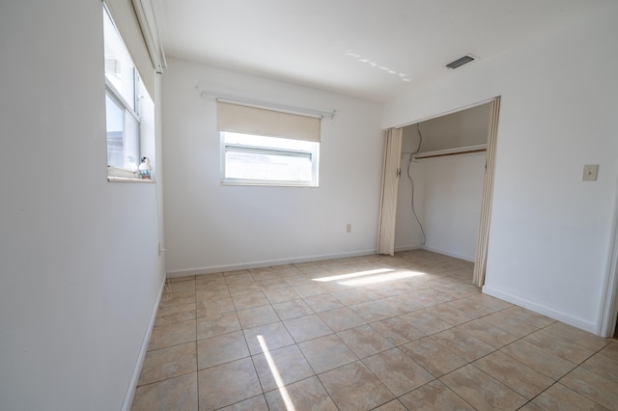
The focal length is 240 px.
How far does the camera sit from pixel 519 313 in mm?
2160

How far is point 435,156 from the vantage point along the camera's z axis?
4133mm

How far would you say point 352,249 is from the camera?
383 cm

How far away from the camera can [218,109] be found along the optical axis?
2.79 m

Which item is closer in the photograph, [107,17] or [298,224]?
[107,17]

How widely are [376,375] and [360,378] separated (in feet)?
0.32

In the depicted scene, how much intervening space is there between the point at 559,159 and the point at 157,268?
3.65 meters

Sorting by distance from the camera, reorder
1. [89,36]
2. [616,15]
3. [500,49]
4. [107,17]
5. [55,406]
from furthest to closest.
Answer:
[500,49]
[616,15]
[107,17]
[89,36]
[55,406]

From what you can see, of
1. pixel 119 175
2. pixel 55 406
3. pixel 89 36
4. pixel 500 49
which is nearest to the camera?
pixel 55 406

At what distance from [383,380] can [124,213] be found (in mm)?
1667

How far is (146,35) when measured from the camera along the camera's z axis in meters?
1.56

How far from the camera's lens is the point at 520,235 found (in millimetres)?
2273

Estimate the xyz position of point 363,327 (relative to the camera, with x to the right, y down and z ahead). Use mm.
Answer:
(432, 967, 1876)

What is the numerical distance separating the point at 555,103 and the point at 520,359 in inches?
81.8

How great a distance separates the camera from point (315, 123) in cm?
333

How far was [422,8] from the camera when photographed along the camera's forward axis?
5.86 ft

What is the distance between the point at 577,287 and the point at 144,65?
12.2 ft

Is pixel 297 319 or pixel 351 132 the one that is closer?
pixel 297 319

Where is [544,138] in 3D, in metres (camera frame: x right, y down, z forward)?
(2.09, -0.60, 2.11)

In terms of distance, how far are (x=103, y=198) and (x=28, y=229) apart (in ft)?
1.52

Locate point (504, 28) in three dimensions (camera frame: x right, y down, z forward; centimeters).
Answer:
(165, -150, 200)

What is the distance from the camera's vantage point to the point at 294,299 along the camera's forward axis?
90.6 inches

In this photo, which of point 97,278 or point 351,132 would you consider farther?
point 351,132
